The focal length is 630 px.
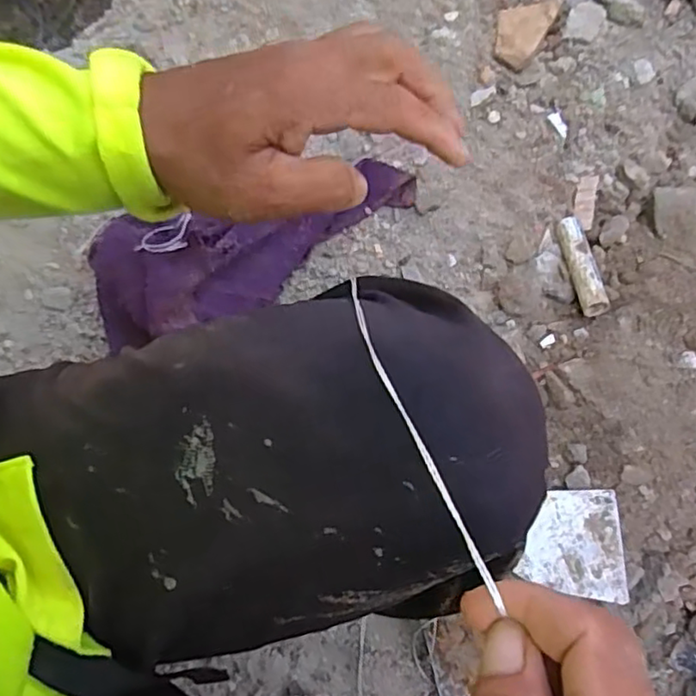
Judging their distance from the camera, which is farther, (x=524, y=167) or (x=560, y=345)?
(x=524, y=167)

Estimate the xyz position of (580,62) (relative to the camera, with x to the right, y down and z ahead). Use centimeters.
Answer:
(25.8, -31.4, 70.1)

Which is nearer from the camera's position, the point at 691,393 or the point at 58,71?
the point at 58,71

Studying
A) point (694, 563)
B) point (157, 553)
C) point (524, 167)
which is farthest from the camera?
point (524, 167)

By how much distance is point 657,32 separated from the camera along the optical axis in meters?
0.70

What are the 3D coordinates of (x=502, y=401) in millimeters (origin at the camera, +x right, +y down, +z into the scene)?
(62, 21, 245)

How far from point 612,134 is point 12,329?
2.136 ft

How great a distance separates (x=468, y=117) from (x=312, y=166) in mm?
474

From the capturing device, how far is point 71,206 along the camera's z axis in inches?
12.24

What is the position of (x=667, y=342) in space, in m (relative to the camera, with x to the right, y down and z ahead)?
(0.308, -0.005, 0.581)

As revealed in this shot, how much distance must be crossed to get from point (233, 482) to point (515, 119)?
0.58m

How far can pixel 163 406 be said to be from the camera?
0.28 m

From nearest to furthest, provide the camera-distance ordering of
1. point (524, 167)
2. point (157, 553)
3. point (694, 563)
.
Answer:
point (157, 553) → point (694, 563) → point (524, 167)

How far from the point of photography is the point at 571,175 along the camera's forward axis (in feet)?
2.20

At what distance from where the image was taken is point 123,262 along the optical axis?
0.62m

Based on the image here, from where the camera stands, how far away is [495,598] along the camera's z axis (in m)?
0.18

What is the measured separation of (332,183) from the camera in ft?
0.95

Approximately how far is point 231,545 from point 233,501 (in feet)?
0.07

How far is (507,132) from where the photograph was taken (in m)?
0.69

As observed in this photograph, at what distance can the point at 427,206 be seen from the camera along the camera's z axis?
2.246 feet

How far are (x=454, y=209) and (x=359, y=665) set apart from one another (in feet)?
1.53

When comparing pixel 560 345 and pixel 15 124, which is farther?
pixel 560 345

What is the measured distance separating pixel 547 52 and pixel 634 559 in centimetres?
54.4
